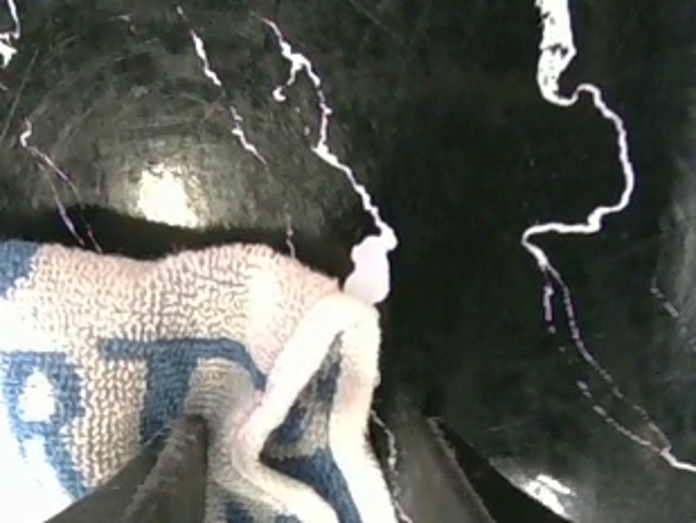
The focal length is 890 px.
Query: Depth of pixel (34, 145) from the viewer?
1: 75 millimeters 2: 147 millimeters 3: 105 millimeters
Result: 2
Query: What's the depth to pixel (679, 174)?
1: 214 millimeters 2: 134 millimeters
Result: 2
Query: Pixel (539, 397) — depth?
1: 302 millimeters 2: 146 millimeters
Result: 2
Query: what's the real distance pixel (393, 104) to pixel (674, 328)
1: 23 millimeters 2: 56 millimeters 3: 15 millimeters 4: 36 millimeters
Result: 2
